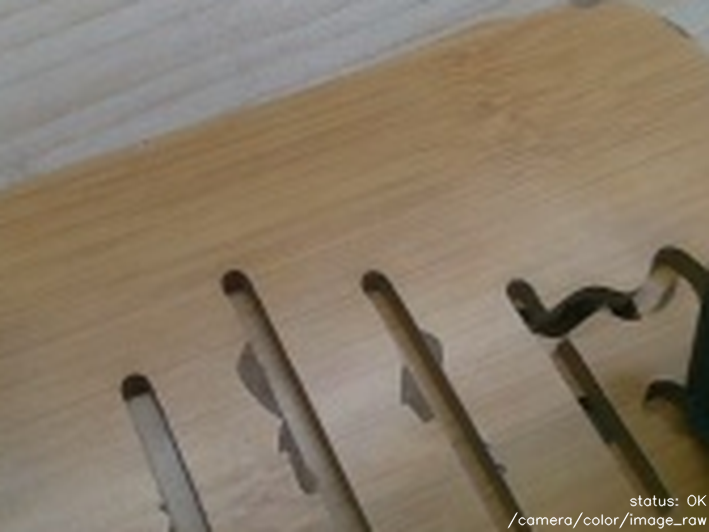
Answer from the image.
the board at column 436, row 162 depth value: 121 millimeters.
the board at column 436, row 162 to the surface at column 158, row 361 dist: 44 millimeters.
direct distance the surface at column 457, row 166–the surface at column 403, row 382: 31 millimeters.
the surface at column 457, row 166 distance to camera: 121 millimeters.
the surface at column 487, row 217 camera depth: 118 millimeters.
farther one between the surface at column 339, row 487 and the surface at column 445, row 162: The surface at column 445, row 162.
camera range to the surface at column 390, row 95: 125 millimeters.
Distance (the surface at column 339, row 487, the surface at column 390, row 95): 53 millimeters.
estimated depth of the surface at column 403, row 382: 106 millimeters.
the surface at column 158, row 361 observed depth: 102 millimeters.
